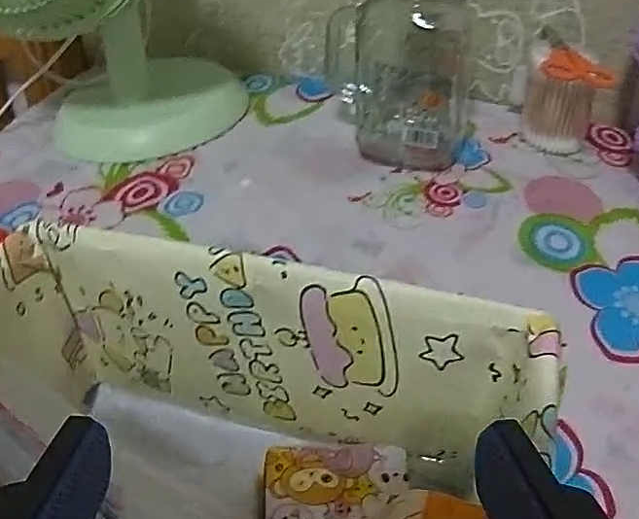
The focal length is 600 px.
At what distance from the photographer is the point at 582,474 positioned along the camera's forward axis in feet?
0.757

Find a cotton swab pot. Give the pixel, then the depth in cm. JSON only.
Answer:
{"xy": [558, 102], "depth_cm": 40.8}

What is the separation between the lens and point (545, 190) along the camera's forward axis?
15.59 inches

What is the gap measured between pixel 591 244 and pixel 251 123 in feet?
0.913

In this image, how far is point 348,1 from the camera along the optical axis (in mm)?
494

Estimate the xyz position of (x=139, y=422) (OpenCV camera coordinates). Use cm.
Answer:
(-7.7, 7.0, 24.5)

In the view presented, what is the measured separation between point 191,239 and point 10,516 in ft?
0.956

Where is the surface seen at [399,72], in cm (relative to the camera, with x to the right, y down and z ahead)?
(5.2, -12.0, 37.0)

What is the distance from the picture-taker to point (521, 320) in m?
0.172

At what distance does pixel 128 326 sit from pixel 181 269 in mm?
41

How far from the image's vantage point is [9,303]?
201mm

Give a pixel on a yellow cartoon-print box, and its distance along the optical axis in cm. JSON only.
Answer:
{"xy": [257, 316], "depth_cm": 20.0}

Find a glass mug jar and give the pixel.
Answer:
(412, 63)

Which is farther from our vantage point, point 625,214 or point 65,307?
point 625,214

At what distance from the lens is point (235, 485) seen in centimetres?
20.9

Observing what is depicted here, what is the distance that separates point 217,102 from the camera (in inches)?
18.56

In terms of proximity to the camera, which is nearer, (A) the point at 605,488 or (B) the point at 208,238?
(A) the point at 605,488

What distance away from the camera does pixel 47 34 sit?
364 mm

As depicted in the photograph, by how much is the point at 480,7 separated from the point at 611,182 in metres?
0.182
